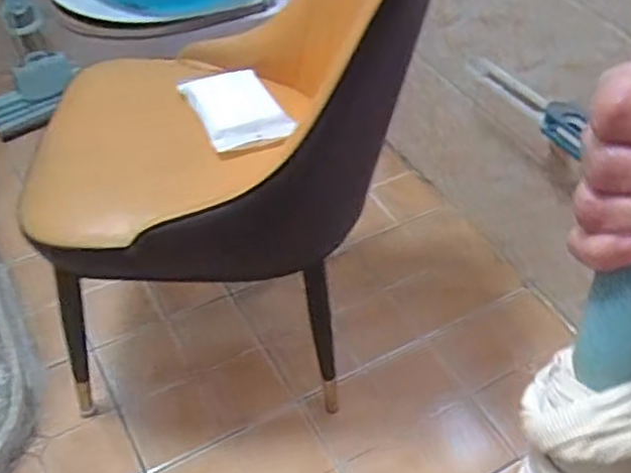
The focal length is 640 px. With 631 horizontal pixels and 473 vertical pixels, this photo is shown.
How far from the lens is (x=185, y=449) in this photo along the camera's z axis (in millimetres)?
1149

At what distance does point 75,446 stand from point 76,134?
1.851 feet

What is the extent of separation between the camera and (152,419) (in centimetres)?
117.4

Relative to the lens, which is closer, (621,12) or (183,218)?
(183,218)

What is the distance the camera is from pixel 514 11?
4.020 feet

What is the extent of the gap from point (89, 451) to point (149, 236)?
0.532 meters

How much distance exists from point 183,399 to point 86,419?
178 millimetres

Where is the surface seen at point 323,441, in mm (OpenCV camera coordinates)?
(14, 377, 1157)

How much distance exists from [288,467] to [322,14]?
0.760 metres

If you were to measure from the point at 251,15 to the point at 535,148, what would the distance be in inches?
25.97

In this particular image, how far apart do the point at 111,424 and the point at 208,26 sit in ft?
2.633

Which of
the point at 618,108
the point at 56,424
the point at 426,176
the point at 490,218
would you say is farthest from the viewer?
the point at 426,176

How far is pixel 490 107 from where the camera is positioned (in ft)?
4.492

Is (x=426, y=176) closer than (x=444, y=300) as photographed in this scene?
No

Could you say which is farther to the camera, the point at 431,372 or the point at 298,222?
the point at 431,372

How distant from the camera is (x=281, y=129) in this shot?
38.34 inches

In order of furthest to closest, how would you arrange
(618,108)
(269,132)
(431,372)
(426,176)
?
1. (426,176)
2. (431,372)
3. (269,132)
4. (618,108)

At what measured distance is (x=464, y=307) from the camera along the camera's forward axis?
1.412 metres

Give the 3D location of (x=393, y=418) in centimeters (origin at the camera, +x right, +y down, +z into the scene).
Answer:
(15.1, 35.0, 121.1)

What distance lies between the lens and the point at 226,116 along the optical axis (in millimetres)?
969

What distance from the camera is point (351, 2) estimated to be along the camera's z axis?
3.116ft

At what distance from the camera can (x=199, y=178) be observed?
881 millimetres

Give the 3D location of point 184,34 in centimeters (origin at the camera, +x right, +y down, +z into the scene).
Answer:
(-26.0, -40.1, 131.2)
